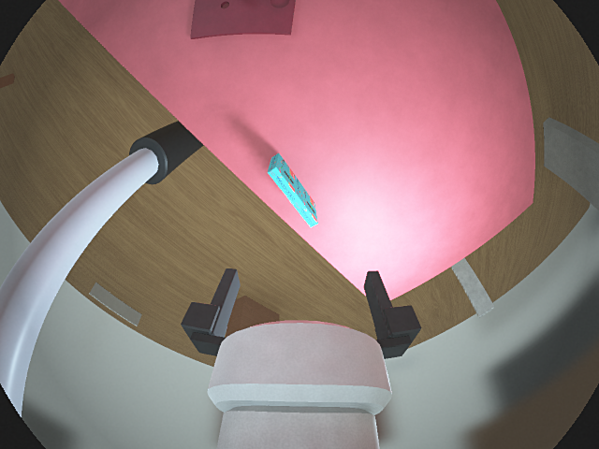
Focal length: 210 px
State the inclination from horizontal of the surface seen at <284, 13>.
approx. 1°
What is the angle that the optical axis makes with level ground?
approx. 53°
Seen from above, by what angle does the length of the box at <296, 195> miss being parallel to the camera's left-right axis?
approx. 58°
